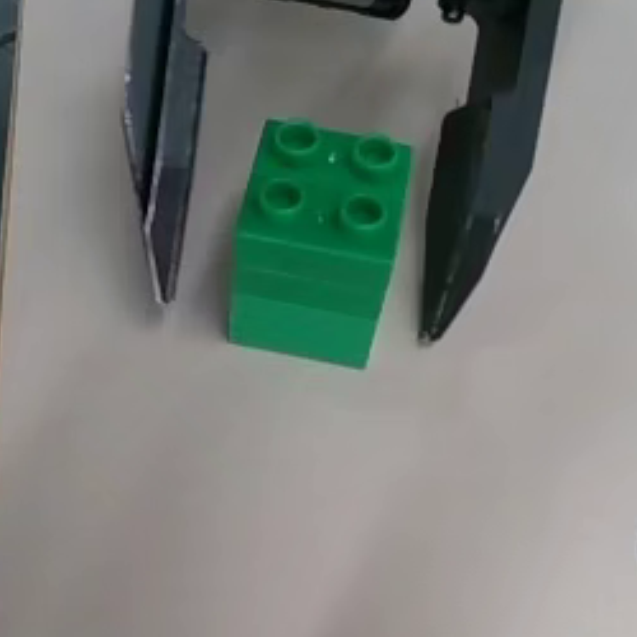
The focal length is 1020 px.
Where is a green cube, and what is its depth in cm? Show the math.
Location: (324, 207)
Endpoints: (294, 352), (337, 134)
Span in the image = √((337 − 294)² + (352 − 134)²) = 222 px
True span ≈ 4.5 cm
Depth = focal length × true span ÷ span in the image = 1020 × 4.5 ÷ 222 = 20.7 cm
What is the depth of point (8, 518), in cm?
20.1
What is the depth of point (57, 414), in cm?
21.3
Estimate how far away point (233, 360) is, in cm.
22.1
